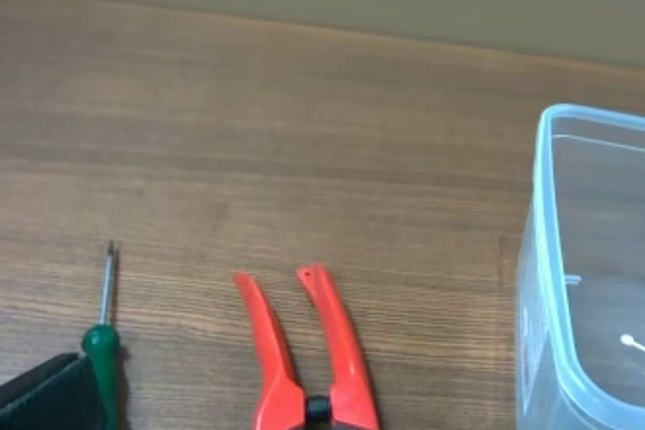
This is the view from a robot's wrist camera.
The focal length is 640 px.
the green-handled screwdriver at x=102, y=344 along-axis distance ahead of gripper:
140 mm
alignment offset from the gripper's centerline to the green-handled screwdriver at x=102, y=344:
132 mm left / 121 mm down
